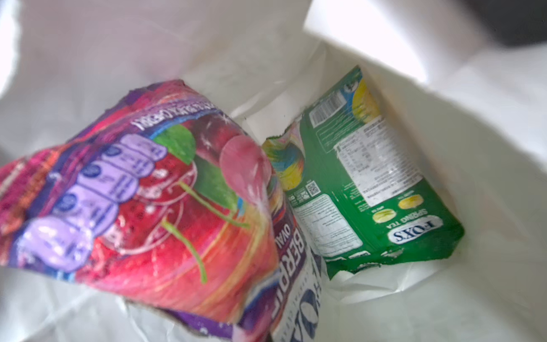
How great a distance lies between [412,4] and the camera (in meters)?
0.05

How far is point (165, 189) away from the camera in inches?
2.57

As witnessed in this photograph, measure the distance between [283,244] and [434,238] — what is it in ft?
0.46

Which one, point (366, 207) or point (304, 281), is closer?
point (304, 281)

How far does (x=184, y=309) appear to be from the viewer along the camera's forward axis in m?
0.06

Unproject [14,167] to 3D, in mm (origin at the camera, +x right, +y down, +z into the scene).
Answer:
(-59, -1, 60)

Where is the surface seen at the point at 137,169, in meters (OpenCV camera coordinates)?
(-0.032, 0.000, 0.065)

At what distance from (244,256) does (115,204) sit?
0.03 m

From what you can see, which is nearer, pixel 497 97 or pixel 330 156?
pixel 497 97

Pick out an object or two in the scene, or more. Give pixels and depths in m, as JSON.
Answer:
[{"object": "green packet", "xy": [372, 188], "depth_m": 0.204}]

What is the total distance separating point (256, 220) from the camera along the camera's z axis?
7.7 centimetres

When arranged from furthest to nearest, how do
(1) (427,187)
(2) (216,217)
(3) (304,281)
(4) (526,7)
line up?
(1) (427,187) → (3) (304,281) → (2) (216,217) → (4) (526,7)

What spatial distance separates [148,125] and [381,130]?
0.17 metres

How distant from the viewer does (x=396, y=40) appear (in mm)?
56

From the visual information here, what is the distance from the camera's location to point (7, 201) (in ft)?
0.18

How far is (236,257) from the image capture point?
0.07 metres

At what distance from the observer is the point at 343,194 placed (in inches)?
8.37

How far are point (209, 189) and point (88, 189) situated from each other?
0.03m
